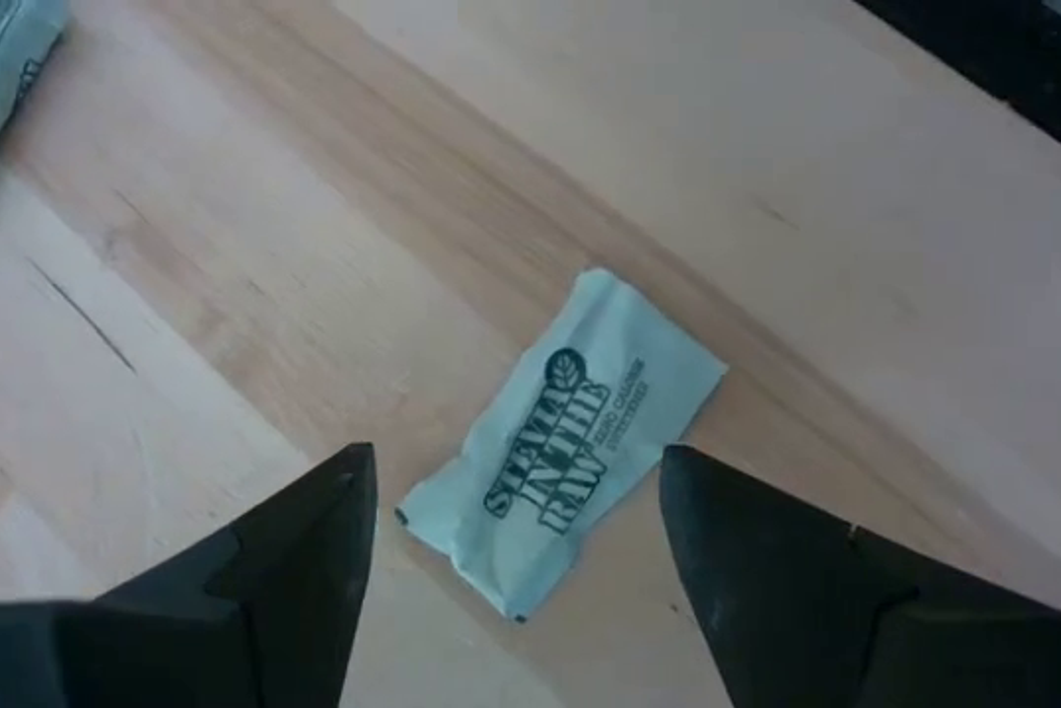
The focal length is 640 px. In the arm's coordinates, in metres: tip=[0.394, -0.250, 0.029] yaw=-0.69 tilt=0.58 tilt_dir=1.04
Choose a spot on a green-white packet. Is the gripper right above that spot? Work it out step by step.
Green-white packet: at (612, 381)
Going straight down, the gripper lands at: (522, 475)
Error right in the picture ≈ 0.017 m
Error up in the picture ≈ 0.018 m
Picture right, in the arm's axes = (cos(yaw), sin(yaw)) = (cos(-0.69), sin(-0.69)) = (0.771, -0.637)
Picture up, in the arm's axes = (-sin(yaw), cos(yaw)) = (0.637, 0.771)
Move = error right * picture right + error up * picture up = 0.017 * (0.771, -0.637) + 0.018 * (0.637, 0.771) = (0.025, 0.003) m
Goal = tip + move = (0.394, -0.250) + (0.025, 0.003) = (0.419, -0.247) m
Length of the move = sqrt(0.025^2 + 0.003^2) = 0.025 m
Lined up (within 0.02 m)? 0.025 >= 0.02, so no
